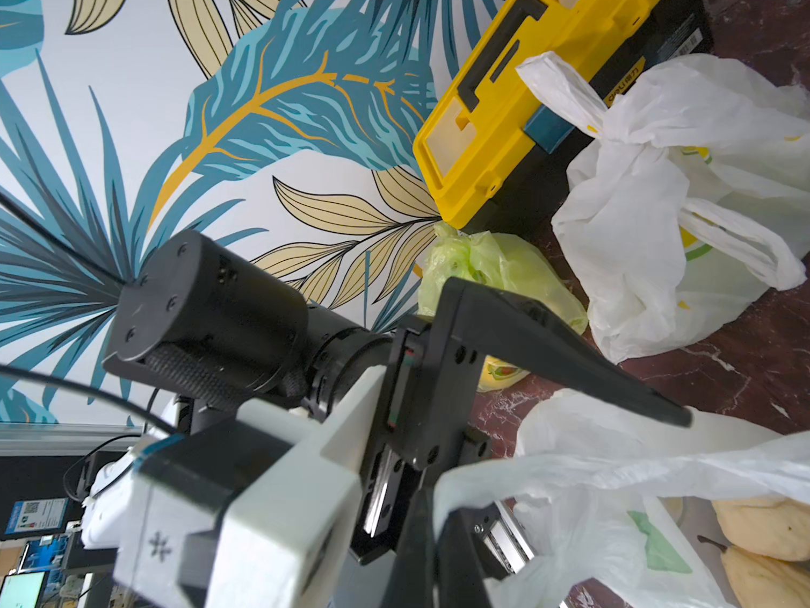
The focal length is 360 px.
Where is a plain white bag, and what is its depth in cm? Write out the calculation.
Position in the image: (714, 155)
Edges: (670, 60), (729, 321)
Size in the image = sqrt((729 - 670)**2 + (321 - 60)**2) = 268 px
Physical size ~ 22.5 cm
Distance = focal length * physical size / size in the image = 360 * 22.5 / 268 = 30.2 cm
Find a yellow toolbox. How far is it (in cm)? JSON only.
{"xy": [496, 148], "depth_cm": 43.8}
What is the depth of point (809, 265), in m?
0.331
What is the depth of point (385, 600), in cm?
6.2
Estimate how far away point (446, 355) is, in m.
0.140
